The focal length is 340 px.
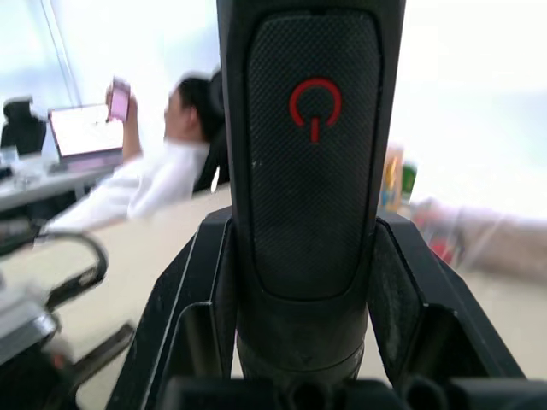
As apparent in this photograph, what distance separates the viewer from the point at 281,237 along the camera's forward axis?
7.2cm

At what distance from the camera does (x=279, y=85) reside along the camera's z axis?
0.060 meters

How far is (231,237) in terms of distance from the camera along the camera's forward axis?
0.255ft

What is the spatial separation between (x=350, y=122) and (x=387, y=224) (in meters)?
0.028

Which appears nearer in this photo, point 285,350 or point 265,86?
point 265,86

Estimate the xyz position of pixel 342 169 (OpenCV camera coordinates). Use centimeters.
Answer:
(1.4, -0.6, 6.7)

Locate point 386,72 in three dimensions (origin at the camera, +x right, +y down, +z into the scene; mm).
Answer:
(21, -24, 62)

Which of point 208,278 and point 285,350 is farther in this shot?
point 285,350

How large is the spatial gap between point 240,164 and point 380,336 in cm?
4.8

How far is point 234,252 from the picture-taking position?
0.079m

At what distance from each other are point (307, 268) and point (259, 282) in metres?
0.012

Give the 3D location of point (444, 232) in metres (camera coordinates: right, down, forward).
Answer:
(0.235, 0.043, 0.457)

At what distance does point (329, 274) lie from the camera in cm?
7.6

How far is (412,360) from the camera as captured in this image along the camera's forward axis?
0.062m

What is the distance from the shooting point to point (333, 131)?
6.3cm

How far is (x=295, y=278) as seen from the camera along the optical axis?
0.076 metres

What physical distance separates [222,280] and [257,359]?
36 millimetres

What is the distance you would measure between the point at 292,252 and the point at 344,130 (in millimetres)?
28

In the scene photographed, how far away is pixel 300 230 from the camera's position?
71mm
